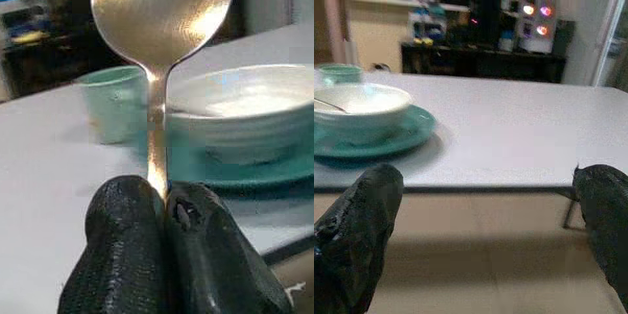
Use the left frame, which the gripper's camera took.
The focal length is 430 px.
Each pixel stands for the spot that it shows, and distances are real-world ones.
The segment joining the spot at pixel x=289, y=215 and the spot at pixel x=131, y=208 has a length of 10in.
Seen from the camera, the spot at pixel x=289, y=215 lies at a depth of 12in.
Of the two, the spot at pixel x=91, y=148 and the spot at pixel x=294, y=148, the one nearest the camera is the spot at pixel x=294, y=148.
The camera's distance to the spot at pixel x=233, y=84 is greater than its distance to the spot at pixel x=131, y=208 by 14in.
